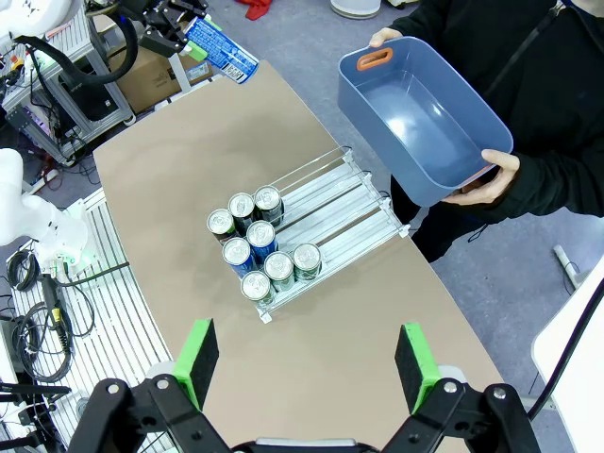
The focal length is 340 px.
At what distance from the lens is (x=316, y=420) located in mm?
630

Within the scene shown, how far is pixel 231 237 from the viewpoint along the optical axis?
0.663 meters

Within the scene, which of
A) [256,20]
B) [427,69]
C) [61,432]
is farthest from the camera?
[256,20]

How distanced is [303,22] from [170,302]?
7.598 ft

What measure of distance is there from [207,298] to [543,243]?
6.268 ft

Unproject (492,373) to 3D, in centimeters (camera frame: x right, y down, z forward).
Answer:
(43.7, 31.2, 64.3)

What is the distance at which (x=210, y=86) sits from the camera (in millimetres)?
911

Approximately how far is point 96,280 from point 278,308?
57.5 cm

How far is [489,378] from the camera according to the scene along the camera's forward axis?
0.639 metres

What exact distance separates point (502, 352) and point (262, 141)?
1.589 metres

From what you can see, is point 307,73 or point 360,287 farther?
point 307,73

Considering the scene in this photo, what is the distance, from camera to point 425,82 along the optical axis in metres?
0.587

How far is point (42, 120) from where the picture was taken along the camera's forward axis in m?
1.707

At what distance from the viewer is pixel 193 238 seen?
0.762 m

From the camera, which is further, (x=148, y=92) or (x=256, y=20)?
(x=256, y=20)

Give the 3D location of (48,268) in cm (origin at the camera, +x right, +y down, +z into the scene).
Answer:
(-75.6, 9.7, 81.6)

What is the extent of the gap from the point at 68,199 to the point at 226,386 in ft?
5.931

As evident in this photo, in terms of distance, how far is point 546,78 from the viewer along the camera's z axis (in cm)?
42.3

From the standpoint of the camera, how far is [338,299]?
2.332 ft

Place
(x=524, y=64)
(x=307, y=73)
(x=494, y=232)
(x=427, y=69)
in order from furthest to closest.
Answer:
(x=307, y=73), (x=494, y=232), (x=427, y=69), (x=524, y=64)

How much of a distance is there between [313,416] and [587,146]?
753mm

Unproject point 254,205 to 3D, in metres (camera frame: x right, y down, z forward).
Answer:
(-0.089, -0.060, 0.648)

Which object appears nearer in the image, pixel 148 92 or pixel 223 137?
pixel 223 137
